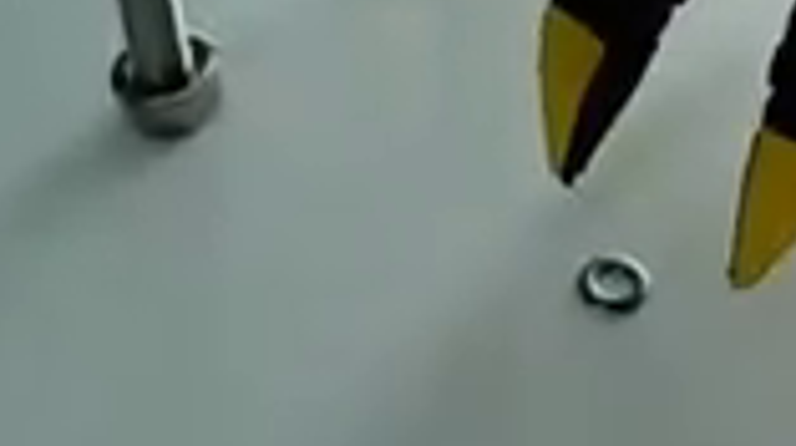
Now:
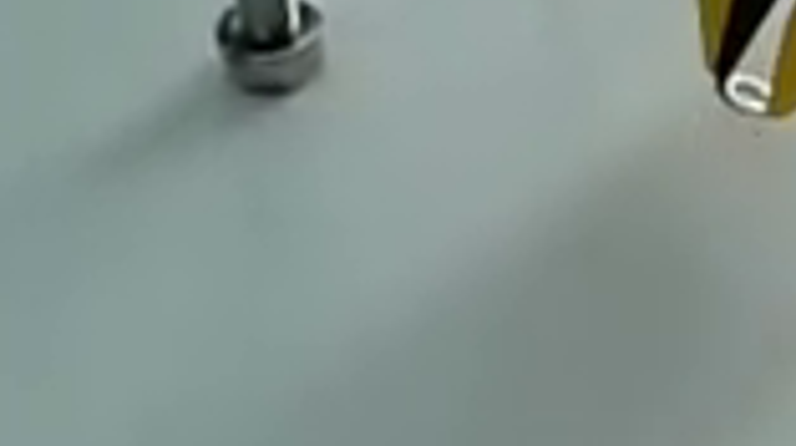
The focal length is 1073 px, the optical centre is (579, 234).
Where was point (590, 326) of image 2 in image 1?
[510, 350]
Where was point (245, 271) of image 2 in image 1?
[159, 324]
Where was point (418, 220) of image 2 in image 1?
[328, 254]
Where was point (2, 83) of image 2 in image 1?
out of view
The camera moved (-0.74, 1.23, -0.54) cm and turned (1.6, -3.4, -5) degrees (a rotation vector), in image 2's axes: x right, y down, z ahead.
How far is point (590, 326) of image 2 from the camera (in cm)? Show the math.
Match in image 1: (510, 350)
Lens distortion: small
Corrected for the turn = (510, 350) rotated by (-1.6, 3.4, 5) degrees = (562, 376)
Parallax in y = 376 - 326 = 50 px
Pixels from centre = 376 - 234 = 142 px
Depth = (focal length * move down - pixels from centre * move ahead) / parallax = (1073 * 1.23 - 142 * (-0.54)) / 50 = (1319.79 - (-76.68)) / 50 = 1396.47 / 50 = 27.9 cm
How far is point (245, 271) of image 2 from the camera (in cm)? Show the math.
Match in image 1: (159, 324)
Lens distortion: too large to triangulate
Estimated depth: about 27.8 cm
